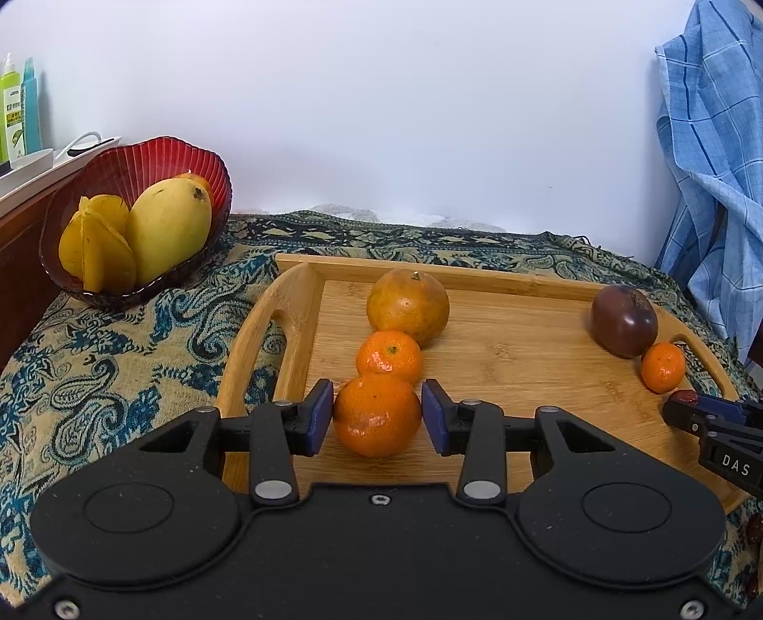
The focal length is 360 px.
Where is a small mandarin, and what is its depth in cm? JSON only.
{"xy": [389, 358], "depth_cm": 18.5}
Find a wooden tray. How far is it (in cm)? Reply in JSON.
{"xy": [515, 363], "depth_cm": 23.0}
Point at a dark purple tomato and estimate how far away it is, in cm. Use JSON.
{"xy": [623, 321], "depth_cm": 22.6}
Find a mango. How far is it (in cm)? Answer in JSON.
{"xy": [168, 227], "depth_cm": 24.5}
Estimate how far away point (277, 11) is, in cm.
34.4
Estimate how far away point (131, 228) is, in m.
0.24
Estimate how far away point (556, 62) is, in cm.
39.1
